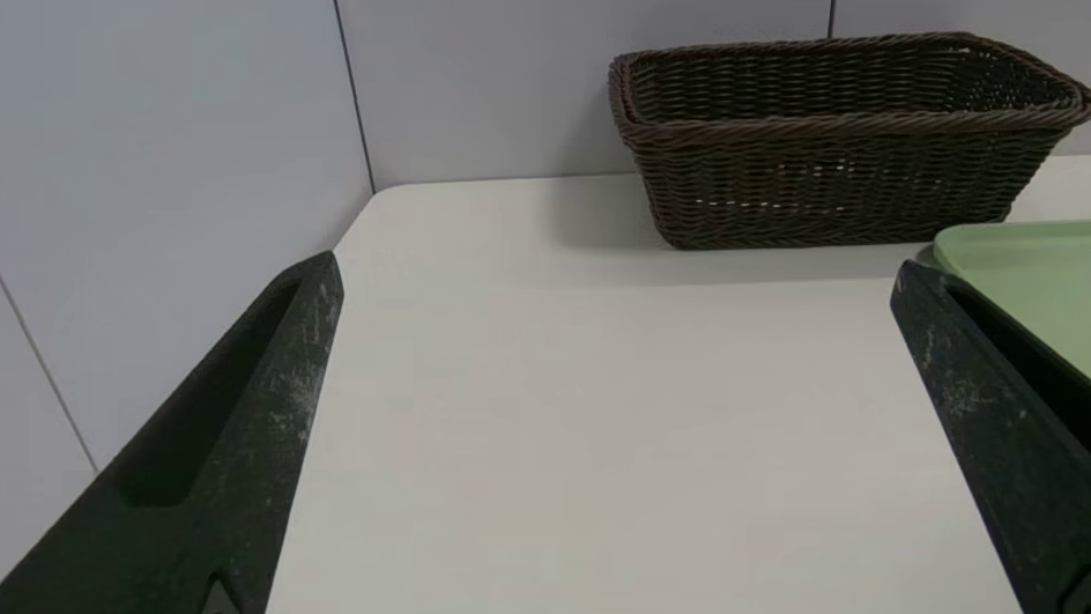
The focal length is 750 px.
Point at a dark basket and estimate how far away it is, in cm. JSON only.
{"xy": [840, 169], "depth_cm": 46.5}
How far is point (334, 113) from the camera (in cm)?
60.7
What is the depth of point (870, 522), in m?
0.301
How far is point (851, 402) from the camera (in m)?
0.368
